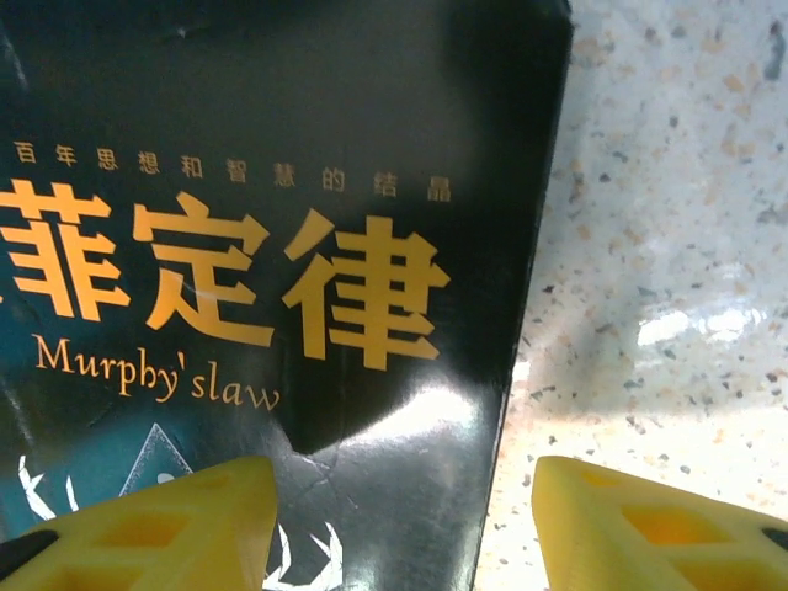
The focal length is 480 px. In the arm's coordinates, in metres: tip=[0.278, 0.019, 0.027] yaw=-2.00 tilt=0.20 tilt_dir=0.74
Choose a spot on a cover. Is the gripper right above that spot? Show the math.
Cover: at (248, 246)
Spot straight below the gripper: (407, 461)
Gap right in the picture ≈ -0.027 m
Gap up in the picture ≈ 0.045 m
Picture right, in the arm's axes = (cos(yaw), sin(yaw)) = (cos(-2.00), sin(-2.00)) = (-0.416, -0.909)
Picture up, in the arm's axes = (-sin(yaw), cos(yaw)) = (0.909, -0.416)
Move = gap right × picture right + gap up × picture up = -0.027 × (-0.416, -0.909) + 0.045 × (0.909, -0.416) = (0.052, 0.006) m
Goal = tip + move = (0.278, 0.019) + (0.052, 0.006) = (0.330, 0.025) m
Distance to move = √(0.052² + 0.006²) = 0.052 m
Lined up (within 0.02 m)? 0.052 ≥ 0.02, so no
